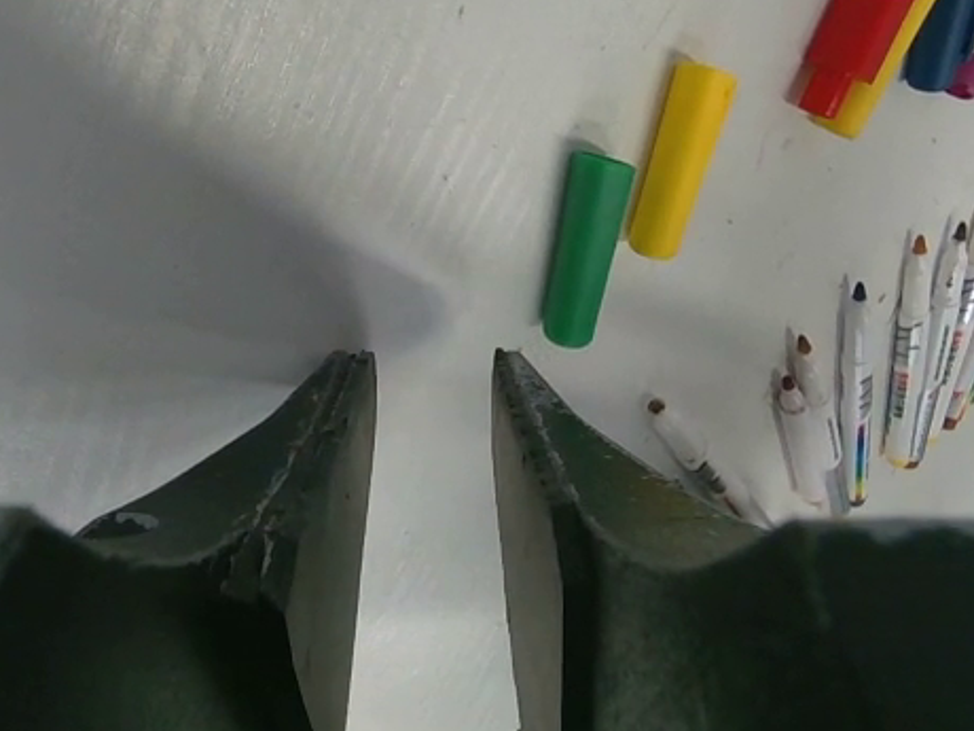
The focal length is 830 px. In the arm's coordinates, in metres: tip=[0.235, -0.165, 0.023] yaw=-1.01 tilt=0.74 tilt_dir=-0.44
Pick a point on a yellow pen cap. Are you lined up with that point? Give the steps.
Yellow pen cap: at (697, 102)
Spot straight below the gripper: (400, 342)
Offset right in the image ≈ 0.064 m
Offset up in the image ≈ 0.036 m
Image right, in the arm's axes = (cos(yaw), sin(yaw)) = (cos(-1.01), sin(-1.01)) = (0.532, -0.847)
Image up, in the arm's axes = (-sin(yaw), cos(yaw)) = (0.847, 0.532)
Move = offset right × image right + offset up × image up = 0.064 × (0.532, -0.847) + 0.036 × (0.847, 0.532) = (0.065, -0.035) m
Goal = tip + move = (0.235, -0.165) + (0.065, -0.035) = (0.300, -0.200) m
Distance to move = √(0.065² + (-0.035)²) = 0.074 m
Lined up (within 0.02 m)? 0.074 ≥ 0.02, so no
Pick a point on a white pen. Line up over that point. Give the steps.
White pen: at (915, 304)
Spot straight below the gripper: (400, 342)
Offset right in the image ≈ 0.210 m
Offset up in the image ≈ -0.064 m (as if seen from straight overhead; perspective puts the point's pixel above the landing spot)
Image right, in the arm's axes = (cos(yaw), sin(yaw)) = (cos(-1.01), sin(-1.01)) = (0.532, -0.847)
Image up, in the arm's axes = (-sin(yaw), cos(yaw)) = (0.847, 0.532)
Move = offset right × image right + offset up × image up = 0.210 × (0.532, -0.847) + (-0.064) × (0.847, 0.532) = (0.058, -0.212) m
Goal = tip + move = (0.235, -0.165) + (0.058, -0.212) = (0.293, -0.377) m
Distance to move = √(0.058² + (-0.212)²) = 0.220 m
Lined up already (within 0.02 m)? 0.220 ≥ 0.02, so no
